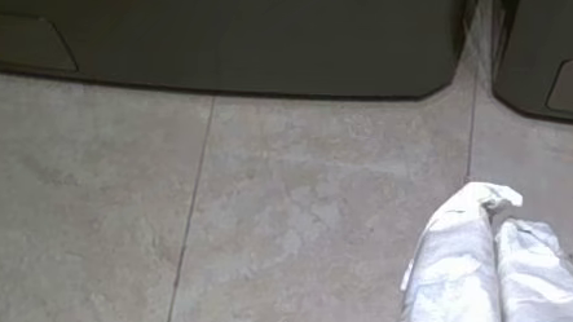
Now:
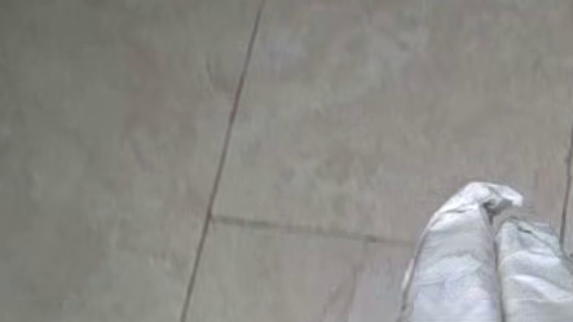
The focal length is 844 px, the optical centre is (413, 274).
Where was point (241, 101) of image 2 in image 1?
[182, 269]
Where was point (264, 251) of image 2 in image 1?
out of view
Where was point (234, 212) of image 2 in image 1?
out of view
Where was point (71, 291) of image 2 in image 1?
out of view
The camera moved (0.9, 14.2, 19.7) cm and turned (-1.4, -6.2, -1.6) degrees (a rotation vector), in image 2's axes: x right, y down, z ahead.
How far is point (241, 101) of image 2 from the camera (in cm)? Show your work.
Same point in image 1: (182, 269)
Lens distortion: small
Without the rotation = (182, 269) rotated by (1.4, 6.2, 1.6) degrees = (278, 244)
Parallax in y = 244 - 101 = 143 px
Pixels from centre = 244 - 274 = -30 px
Depth = (focal length * move down - pixels from centre * move ahead) / parallax = (844 * 14.2 - (-30) * 19.7) / 143 = (11984.8 - (-591)) / 143 = 12575.8 / 143 = 87.9 cm
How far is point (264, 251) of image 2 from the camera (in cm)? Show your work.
Same point in image 1: out of view, so can't triangulate
Estimated depth: about 82.4 cm
